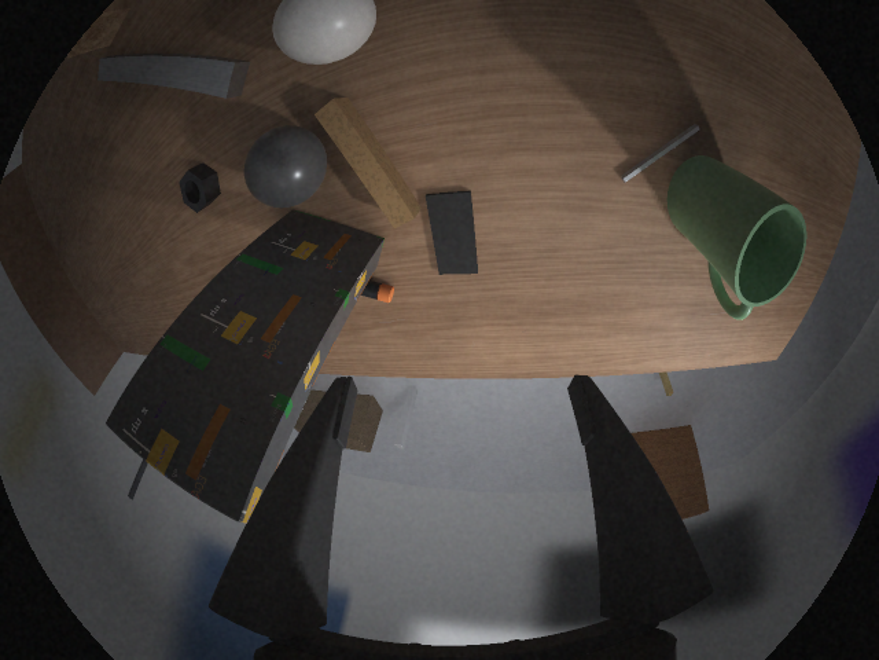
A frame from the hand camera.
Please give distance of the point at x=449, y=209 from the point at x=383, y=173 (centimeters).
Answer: 5.1
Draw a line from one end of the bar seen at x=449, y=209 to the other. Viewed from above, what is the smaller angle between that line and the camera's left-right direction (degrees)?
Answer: 82
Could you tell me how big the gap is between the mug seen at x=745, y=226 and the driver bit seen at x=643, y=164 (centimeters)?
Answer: 1.4
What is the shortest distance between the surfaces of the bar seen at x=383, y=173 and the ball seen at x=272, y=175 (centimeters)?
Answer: 0.8
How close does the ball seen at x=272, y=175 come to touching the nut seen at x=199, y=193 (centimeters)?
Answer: 7.7
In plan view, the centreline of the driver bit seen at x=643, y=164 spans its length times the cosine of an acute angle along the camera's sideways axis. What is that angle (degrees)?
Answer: 49
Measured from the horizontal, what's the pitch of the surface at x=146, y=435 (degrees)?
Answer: 90
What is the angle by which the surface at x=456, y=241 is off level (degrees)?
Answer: 0
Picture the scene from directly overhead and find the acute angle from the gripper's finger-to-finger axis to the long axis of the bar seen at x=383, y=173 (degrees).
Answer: 62
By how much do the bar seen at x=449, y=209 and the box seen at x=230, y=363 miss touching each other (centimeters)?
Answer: 3.8
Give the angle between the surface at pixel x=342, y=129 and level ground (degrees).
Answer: 0
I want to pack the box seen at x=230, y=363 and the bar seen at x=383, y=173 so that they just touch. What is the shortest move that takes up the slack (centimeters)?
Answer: 2.4
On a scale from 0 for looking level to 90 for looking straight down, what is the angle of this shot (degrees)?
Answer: 44
